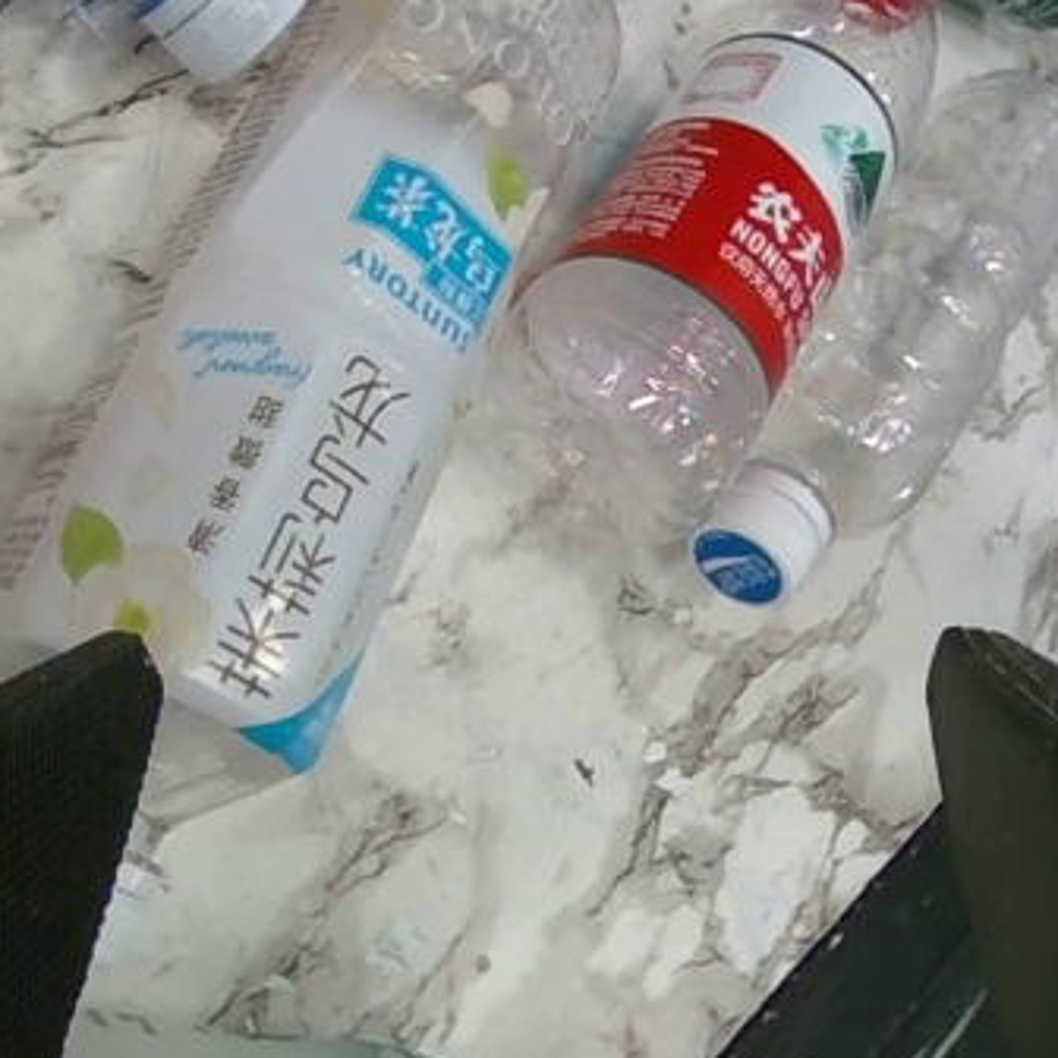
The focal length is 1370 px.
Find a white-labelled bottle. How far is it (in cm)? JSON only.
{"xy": [678, 291], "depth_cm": 29.9}
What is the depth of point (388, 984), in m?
0.299
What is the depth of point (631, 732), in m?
0.358
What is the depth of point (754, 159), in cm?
32.2
